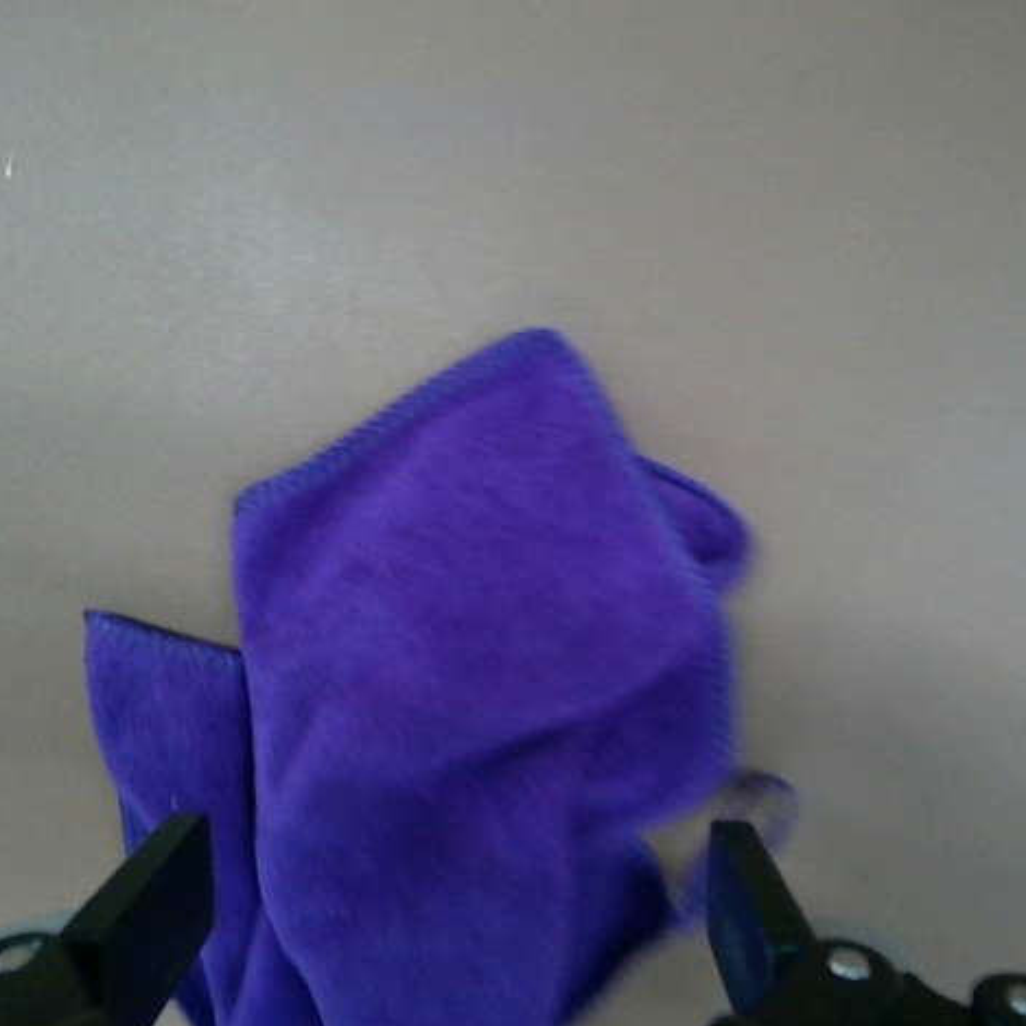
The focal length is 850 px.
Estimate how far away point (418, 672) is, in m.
0.20
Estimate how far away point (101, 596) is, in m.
0.23
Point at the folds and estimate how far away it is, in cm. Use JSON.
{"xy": [477, 701], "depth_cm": 20.2}
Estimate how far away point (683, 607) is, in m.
0.20
